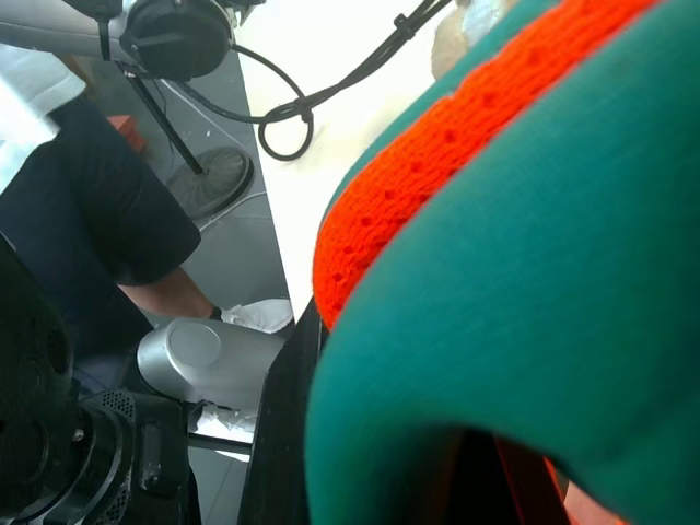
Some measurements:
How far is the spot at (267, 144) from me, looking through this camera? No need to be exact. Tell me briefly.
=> Along the camera's viewing axis, the spot at (267, 144) is 41 cm out.
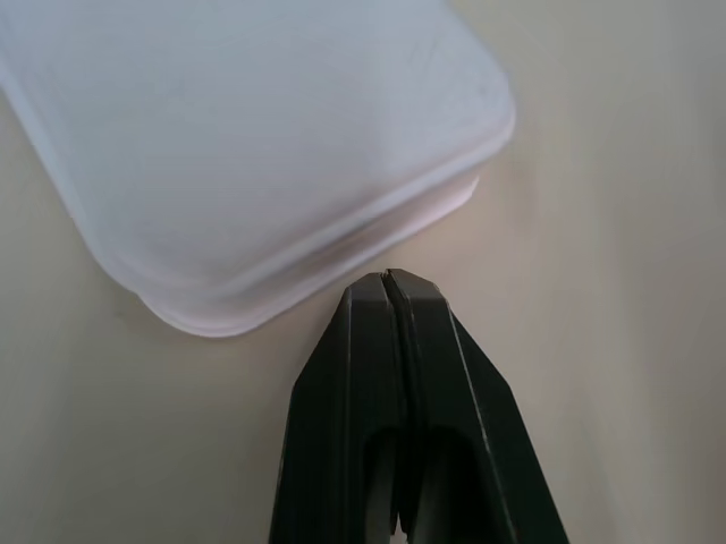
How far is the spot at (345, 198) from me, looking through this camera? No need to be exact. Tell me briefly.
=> Along the camera's viewing axis, the spot at (345, 198) is 8 cm out.
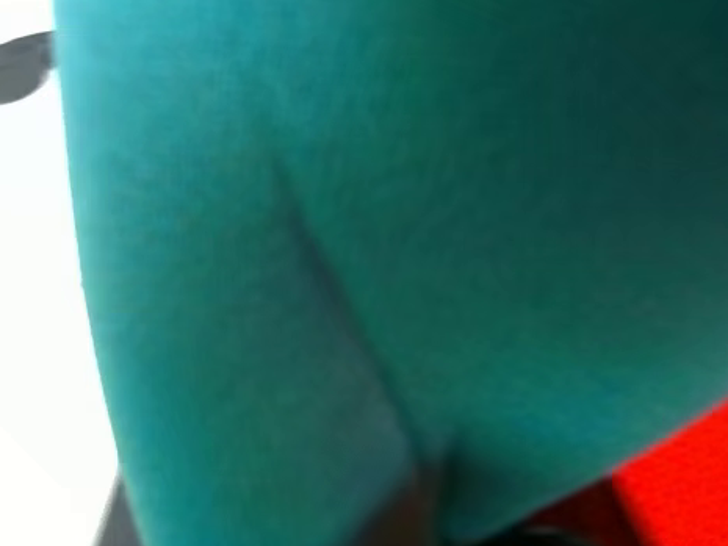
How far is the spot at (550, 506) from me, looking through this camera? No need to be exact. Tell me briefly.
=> Along the camera's viewing axis, the spot at (550, 506) is 6 cm out.
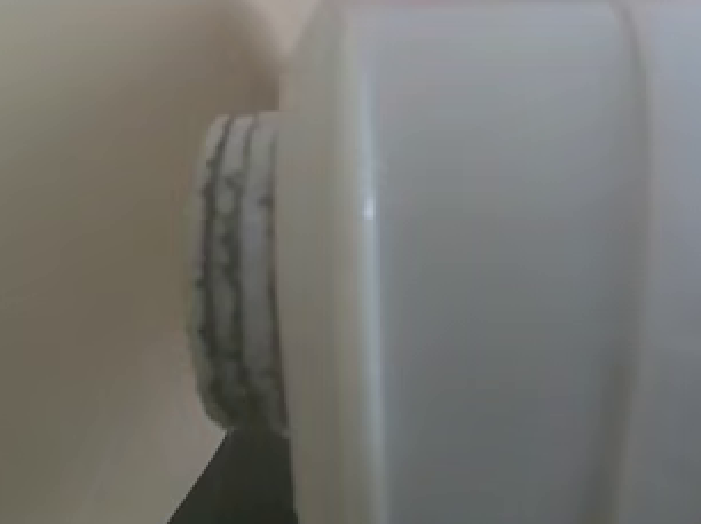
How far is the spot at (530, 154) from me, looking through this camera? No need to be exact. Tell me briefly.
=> Along the camera's viewing axis, the spot at (530, 154) is 6 cm out.
